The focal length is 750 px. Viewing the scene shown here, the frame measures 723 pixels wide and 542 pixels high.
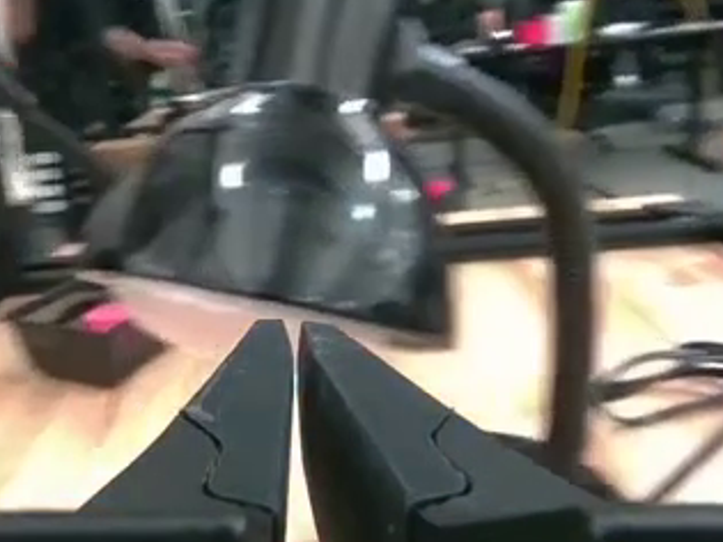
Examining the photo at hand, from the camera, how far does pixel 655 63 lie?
16.019 feet

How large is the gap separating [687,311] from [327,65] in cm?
50.4

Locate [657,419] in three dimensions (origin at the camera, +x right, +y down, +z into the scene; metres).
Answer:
(0.175, 0.088, 0.488)

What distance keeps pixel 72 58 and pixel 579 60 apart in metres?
3.346

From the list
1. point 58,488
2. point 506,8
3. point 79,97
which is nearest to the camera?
point 58,488

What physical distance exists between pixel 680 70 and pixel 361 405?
5335mm

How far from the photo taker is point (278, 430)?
7.3cm

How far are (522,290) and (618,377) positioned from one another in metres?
0.186

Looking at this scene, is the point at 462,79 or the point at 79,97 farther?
the point at 79,97

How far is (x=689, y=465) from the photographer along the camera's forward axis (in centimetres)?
44.0

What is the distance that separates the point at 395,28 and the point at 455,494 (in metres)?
0.190

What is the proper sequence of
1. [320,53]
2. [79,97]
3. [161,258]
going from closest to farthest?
[161,258]
[320,53]
[79,97]

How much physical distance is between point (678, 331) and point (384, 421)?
1.898 ft

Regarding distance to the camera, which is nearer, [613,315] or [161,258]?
[161,258]

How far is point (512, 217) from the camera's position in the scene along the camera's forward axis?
0.863 meters

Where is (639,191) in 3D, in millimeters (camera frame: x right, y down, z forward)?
(1388, -411, 4059)

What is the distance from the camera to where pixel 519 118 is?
26.6cm

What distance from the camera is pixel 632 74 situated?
4906 mm

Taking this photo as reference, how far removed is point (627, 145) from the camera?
5072 millimetres

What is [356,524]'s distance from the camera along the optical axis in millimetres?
81

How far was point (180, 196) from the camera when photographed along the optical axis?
17.7 cm

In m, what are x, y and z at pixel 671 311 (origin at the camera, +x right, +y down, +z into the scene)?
(0.241, 0.030, 0.640)
